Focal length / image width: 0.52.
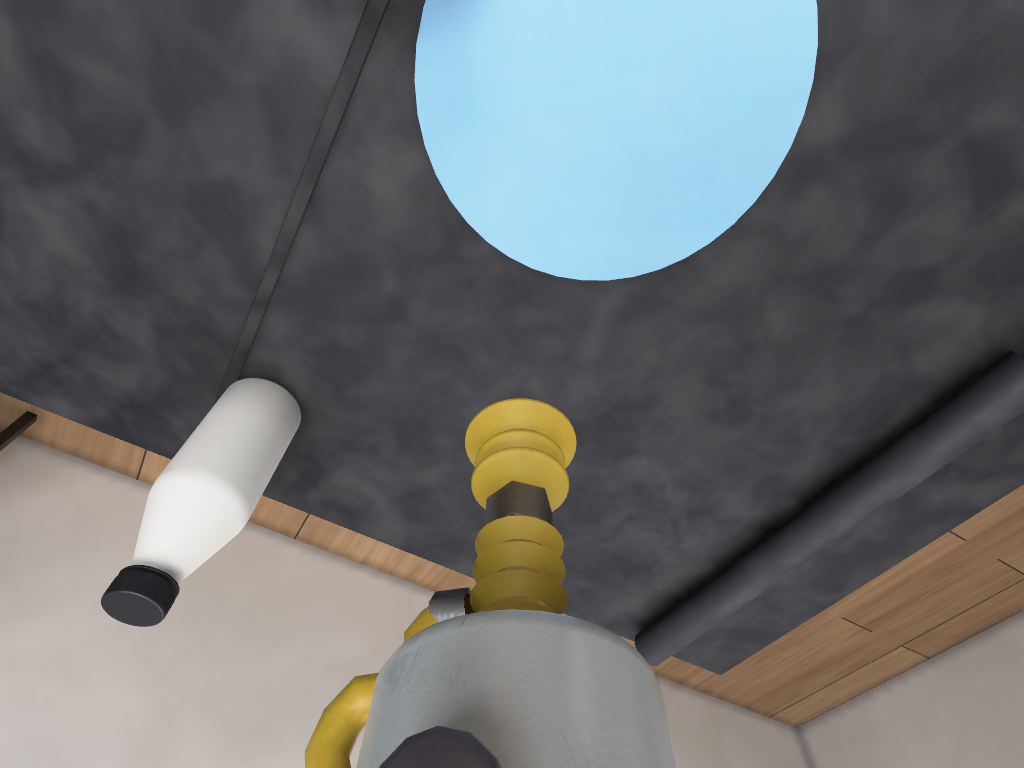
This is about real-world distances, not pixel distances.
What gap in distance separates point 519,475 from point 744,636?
24.21 inches

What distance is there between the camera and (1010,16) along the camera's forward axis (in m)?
0.288

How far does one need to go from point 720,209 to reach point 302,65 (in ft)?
0.845

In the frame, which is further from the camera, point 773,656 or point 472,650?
point 773,656

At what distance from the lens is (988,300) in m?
0.378

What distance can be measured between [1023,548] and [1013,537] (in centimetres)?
7.0

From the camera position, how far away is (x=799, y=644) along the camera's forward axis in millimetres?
1904

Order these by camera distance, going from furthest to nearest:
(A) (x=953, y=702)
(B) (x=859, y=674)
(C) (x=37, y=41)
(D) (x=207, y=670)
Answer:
(B) (x=859, y=674)
(A) (x=953, y=702)
(D) (x=207, y=670)
(C) (x=37, y=41)

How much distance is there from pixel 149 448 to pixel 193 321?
5.65 inches

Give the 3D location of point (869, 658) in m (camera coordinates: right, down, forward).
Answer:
(1.255, 0.963, 1.944)

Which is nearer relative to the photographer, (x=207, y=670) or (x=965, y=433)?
(x=965, y=433)

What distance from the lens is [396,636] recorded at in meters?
1.596

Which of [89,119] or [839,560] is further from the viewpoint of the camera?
[839,560]

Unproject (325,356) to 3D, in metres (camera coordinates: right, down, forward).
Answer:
(-0.139, -0.021, 0.413)

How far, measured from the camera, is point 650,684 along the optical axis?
0.225 ft

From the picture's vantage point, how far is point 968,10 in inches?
11.31

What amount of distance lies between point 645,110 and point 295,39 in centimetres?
19.6

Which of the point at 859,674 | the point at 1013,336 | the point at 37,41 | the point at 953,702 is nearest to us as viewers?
the point at 37,41

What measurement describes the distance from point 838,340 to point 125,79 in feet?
1.579

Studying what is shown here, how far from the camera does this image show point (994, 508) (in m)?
1.521

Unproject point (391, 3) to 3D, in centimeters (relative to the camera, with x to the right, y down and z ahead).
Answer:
(-6.3, -19.9, 29.0)

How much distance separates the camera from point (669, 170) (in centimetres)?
33.2

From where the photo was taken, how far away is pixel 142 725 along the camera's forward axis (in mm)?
1152
